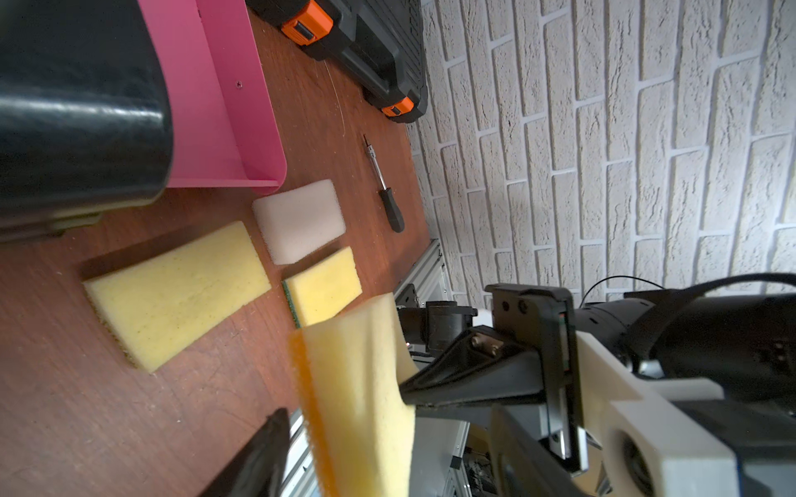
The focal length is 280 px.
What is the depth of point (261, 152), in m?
0.264
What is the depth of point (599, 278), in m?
0.624
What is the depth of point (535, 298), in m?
0.165
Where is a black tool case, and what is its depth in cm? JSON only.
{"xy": [374, 38], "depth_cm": 39.8}
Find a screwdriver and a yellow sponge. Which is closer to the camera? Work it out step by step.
Screwdriver: at (394, 213), depth: about 53.4 cm
Yellow sponge: at (161, 301), depth: about 21.1 cm
Comparison: 21.1 < 53.4
Closer: yellow sponge
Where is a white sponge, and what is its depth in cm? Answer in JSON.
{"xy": [299, 216], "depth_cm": 32.1}
